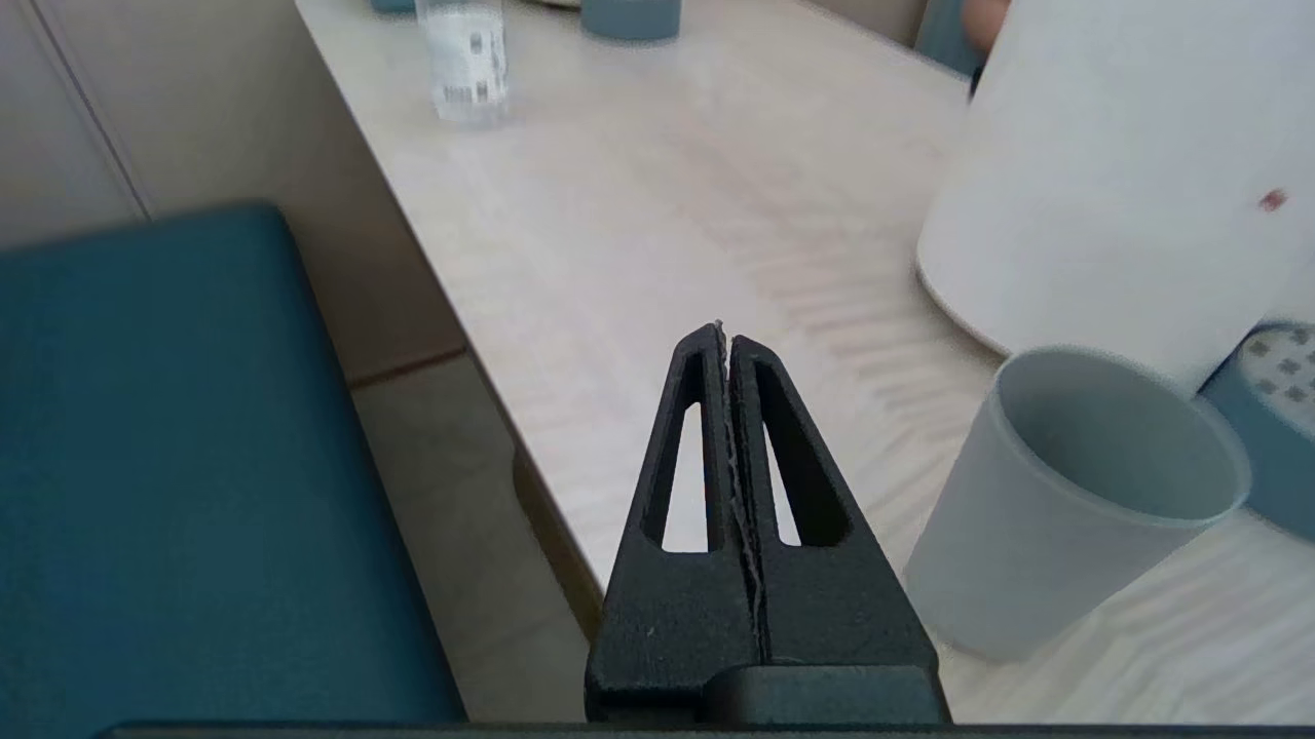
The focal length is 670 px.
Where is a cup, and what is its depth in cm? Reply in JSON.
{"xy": [1069, 504], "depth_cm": 21.4}
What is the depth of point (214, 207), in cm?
105.6
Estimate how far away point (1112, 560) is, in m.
0.223
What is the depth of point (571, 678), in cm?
97.6
